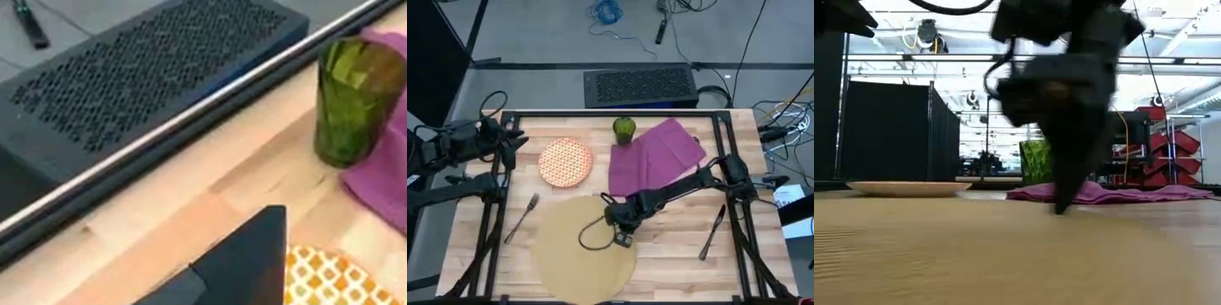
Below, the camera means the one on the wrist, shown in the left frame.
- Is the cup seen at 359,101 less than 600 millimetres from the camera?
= yep
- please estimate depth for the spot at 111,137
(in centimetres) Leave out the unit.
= 75
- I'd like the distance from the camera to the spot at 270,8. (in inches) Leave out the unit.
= 40
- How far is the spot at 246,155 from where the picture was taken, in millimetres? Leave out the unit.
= 527
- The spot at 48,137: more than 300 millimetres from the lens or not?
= yep
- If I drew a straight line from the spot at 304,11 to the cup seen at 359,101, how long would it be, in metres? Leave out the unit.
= 1.82
